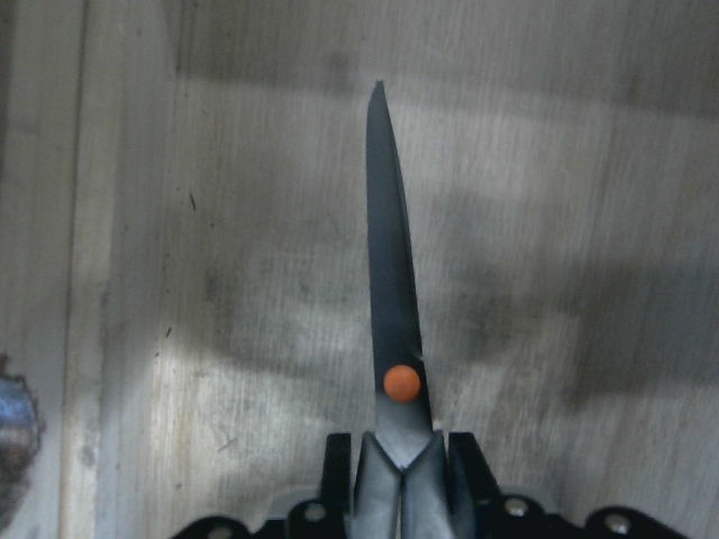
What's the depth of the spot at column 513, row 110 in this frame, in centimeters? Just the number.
16.1
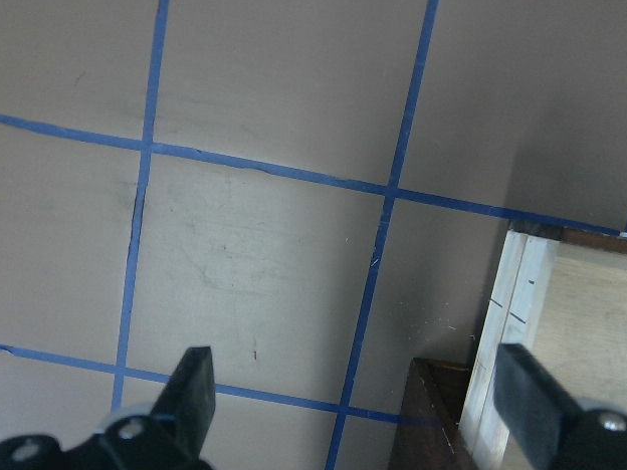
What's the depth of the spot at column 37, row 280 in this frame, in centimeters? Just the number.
47.5
